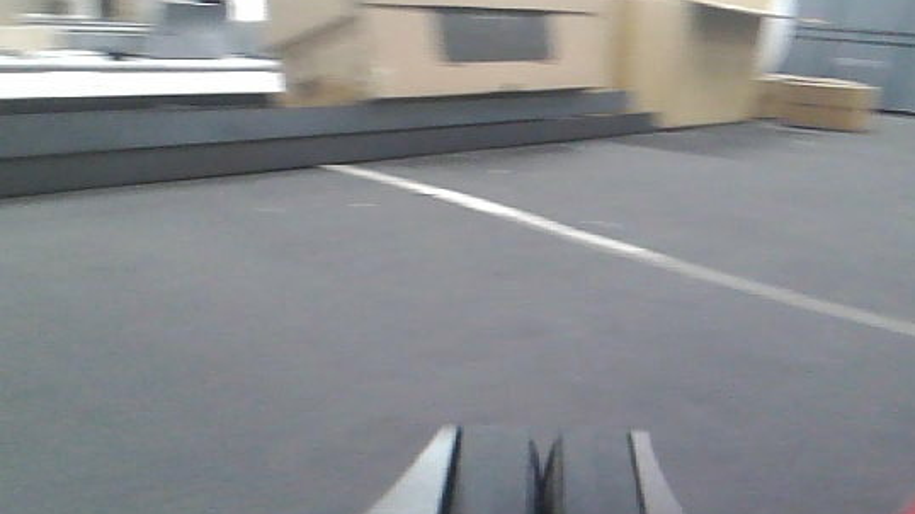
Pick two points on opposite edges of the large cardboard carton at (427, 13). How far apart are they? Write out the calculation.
Real size ≈ 52.2 cm
Edge pixels: (269, 18), (597, 9)
Size in the image = sqrt((597 - 269)^2 + (18 - 9)^2) = 328 px
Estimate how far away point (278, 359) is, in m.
0.529
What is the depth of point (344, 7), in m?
1.131
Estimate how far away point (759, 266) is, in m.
0.785
